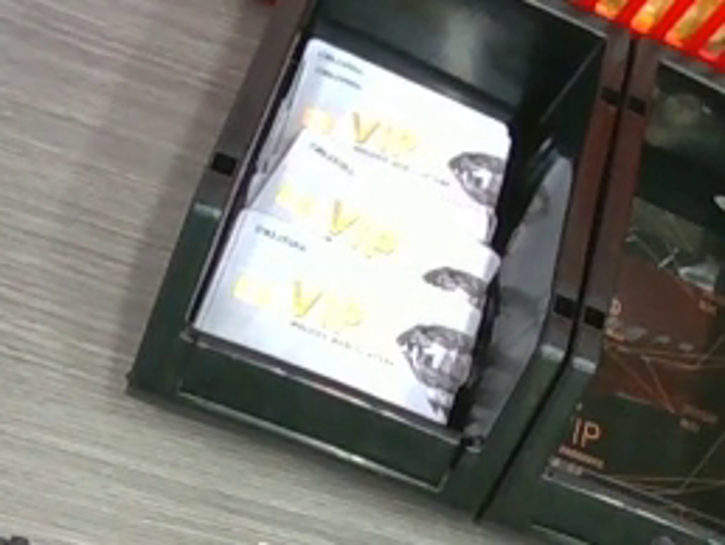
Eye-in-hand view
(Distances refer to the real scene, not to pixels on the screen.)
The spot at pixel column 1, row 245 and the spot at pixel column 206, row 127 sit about 91 mm from each other.
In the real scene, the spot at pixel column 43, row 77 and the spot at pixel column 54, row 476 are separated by 151 mm, point to point.
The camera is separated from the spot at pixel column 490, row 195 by 424 mm.
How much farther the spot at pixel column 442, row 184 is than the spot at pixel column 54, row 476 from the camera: 73 mm.
